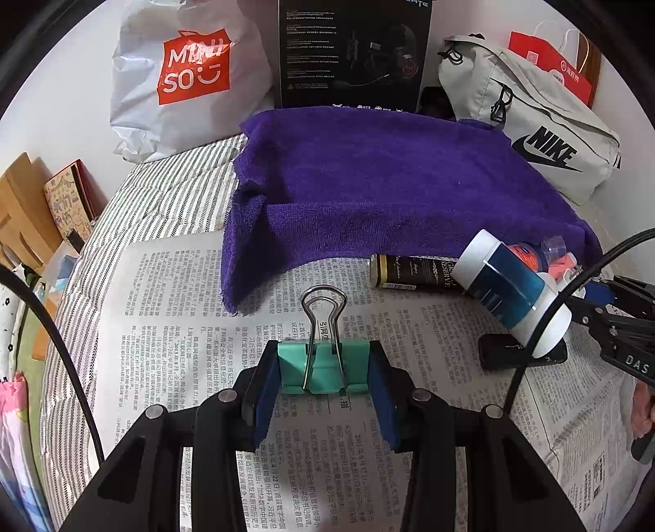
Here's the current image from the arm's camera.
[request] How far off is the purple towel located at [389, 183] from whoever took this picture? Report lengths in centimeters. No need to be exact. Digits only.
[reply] 20
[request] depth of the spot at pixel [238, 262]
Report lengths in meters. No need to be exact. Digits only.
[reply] 0.11
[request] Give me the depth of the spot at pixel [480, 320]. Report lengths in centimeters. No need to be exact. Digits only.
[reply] 13
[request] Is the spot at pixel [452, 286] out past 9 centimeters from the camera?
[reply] Yes
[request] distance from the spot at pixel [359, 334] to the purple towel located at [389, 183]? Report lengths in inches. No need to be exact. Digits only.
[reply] 6
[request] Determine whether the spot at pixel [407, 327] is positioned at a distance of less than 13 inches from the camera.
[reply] Yes
